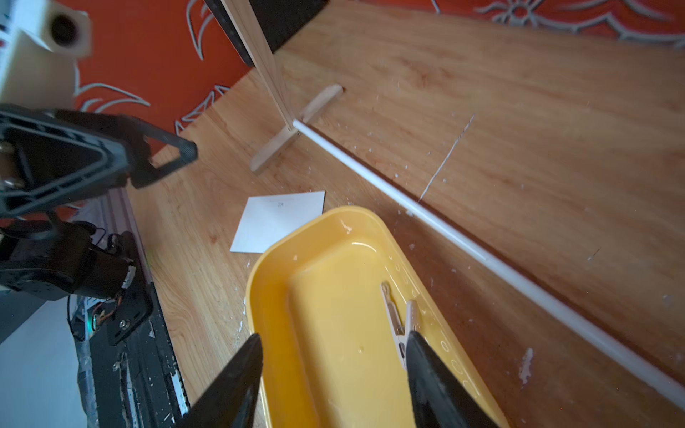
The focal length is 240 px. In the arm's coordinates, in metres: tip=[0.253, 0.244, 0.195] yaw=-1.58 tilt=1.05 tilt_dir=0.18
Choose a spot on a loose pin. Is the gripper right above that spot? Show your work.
Loose pin: at (411, 317)
Where the gripper would land: (389, 359)
Offset right in the picture ~ 0.027 m
Offset up in the picture ~ 0.033 m
Picture right, in the arm's axes = (cos(yaw), sin(yaw)) = (cos(-1.58), sin(-1.58)) = (-0.009, -1.000)
Picture up, in the arm's axes = (-sin(yaw), cos(yaw)) = (1.000, -0.009)
Move = offset right * picture right + offset up * picture up = 0.027 * (-0.009, -1.000) + 0.033 * (1.000, -0.009) = (0.033, -0.027) m
Goal = tip + move = (0.253, 0.244) + (0.033, -0.027) = (0.286, 0.217) m
Length of the move = sqrt(0.033**2 + (-0.027)**2) = 0.043 m
Lined up (within 0.02 m)? 0.043 >= 0.02, so no
